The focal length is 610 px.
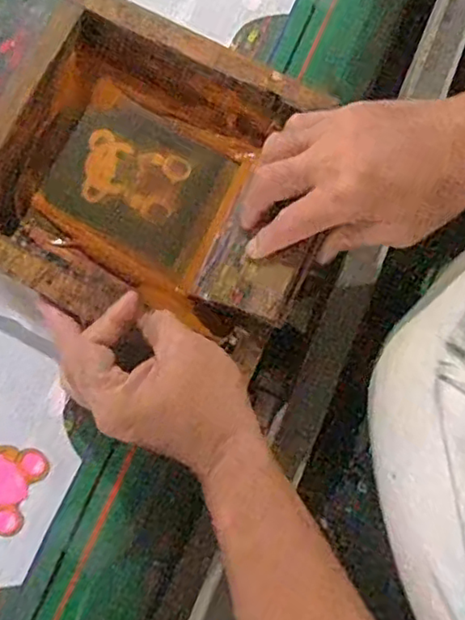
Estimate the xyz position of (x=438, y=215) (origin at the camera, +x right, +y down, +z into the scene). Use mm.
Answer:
(128, -61, 380)

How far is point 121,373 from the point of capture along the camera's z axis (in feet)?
1.300

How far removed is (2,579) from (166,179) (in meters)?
0.318

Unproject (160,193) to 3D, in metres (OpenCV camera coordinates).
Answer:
(-0.060, -0.098, 0.489)

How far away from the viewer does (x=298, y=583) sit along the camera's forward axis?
15.73 inches

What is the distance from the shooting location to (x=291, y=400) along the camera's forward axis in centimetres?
45.4

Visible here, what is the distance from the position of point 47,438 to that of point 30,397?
32 millimetres

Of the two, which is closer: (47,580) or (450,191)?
(450,191)

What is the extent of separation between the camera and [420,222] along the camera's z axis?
382 millimetres

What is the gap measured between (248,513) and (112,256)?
0.214m

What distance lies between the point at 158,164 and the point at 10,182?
0.119m

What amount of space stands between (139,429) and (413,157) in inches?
9.38

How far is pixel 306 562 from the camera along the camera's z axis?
408mm

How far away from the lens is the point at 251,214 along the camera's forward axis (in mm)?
438

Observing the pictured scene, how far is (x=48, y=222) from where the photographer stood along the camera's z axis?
479 mm

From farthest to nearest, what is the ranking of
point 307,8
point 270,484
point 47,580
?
point 307,8, point 47,580, point 270,484

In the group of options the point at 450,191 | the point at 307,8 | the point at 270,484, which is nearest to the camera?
the point at 450,191

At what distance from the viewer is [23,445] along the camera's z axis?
470mm

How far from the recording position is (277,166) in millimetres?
390

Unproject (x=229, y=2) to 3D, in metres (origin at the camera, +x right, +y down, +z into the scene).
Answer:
(-0.003, -0.277, 0.509)

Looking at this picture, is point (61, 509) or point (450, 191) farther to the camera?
point (61, 509)

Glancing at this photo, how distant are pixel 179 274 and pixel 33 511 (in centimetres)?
20.2

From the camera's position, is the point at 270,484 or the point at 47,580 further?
the point at 47,580
